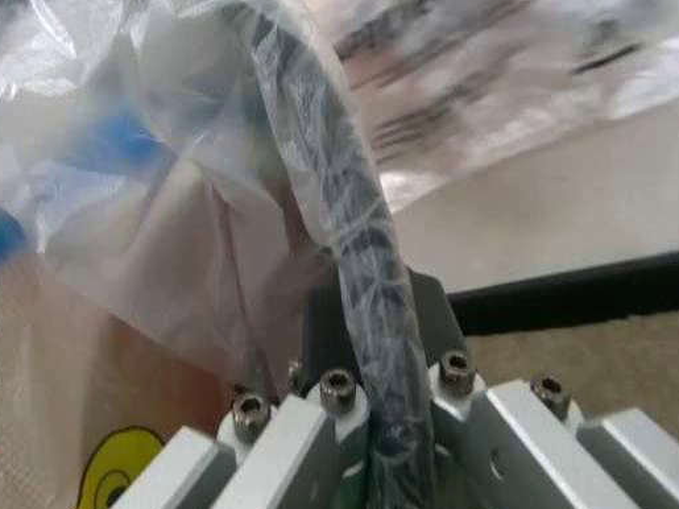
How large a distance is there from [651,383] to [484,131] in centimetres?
22.6

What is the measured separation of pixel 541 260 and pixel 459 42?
0.200m

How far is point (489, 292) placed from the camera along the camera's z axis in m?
0.471

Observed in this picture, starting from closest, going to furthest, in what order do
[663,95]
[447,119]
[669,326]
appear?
[663,95]
[447,119]
[669,326]

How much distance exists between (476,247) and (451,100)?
0.155 m

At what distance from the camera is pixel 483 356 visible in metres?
0.478

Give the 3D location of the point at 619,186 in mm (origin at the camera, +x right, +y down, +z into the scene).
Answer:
(236, -43, 373)

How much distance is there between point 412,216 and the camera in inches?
18.32

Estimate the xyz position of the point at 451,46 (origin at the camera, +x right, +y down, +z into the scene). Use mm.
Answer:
(82, -114, 320)

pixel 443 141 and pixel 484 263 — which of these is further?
pixel 484 263

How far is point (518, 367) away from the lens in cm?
45.4

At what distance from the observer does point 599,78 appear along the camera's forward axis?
0.954ft

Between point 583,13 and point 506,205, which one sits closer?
point 583,13

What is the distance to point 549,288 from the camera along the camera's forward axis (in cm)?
44.1

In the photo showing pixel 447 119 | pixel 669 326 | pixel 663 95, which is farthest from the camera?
pixel 669 326

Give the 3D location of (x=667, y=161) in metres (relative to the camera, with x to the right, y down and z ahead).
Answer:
(0.260, -0.055, 0.351)

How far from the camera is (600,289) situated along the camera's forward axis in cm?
42.0

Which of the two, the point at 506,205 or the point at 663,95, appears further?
the point at 506,205

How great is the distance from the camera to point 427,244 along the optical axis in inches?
18.63

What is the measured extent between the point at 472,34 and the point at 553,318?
0.251 meters

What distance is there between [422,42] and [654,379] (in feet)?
0.967

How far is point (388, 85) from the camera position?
0.342m

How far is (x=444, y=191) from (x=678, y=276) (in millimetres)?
206
